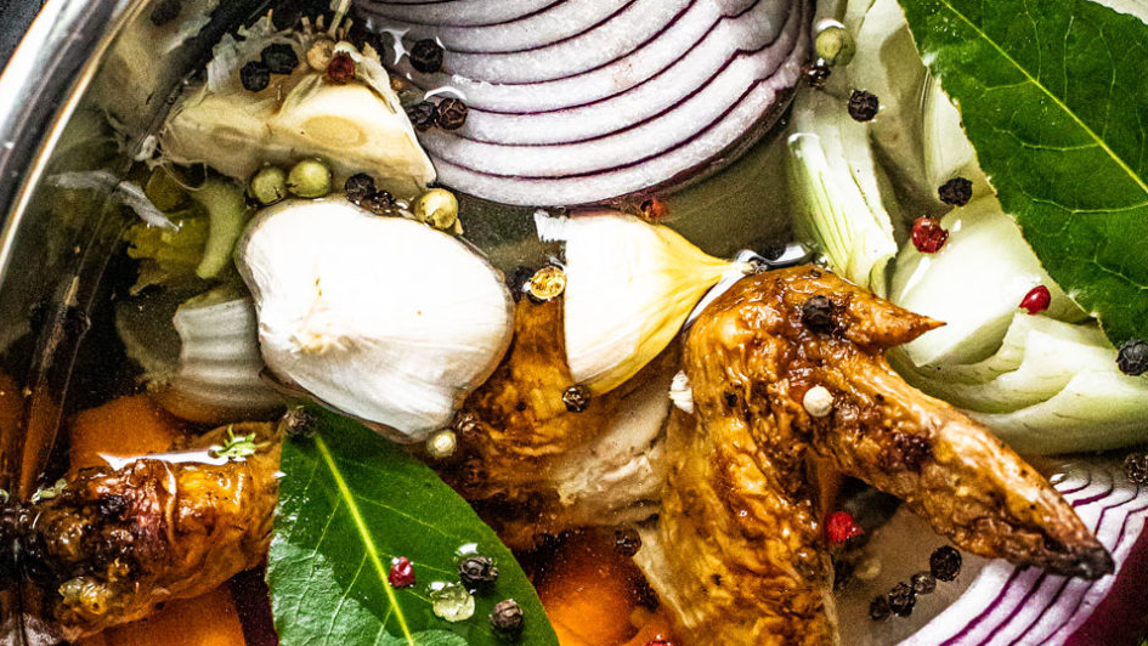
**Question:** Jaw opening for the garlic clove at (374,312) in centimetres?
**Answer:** That'd be about 2.8 centimetres.

